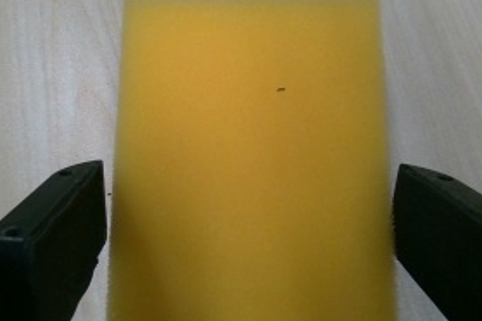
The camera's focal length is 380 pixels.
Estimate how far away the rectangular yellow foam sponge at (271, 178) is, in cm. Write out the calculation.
Actual size ≈ 5.9 cm
Endpoints: (114, 178), (386, 178)
Size in the image = 386 - 114 = 272 px
Depth = focal length · actual size / size in the image = 380 · 5.9 / 272 = 8.2 cm
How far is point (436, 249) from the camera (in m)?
0.08
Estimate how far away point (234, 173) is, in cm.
8.1
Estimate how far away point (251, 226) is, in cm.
7.9
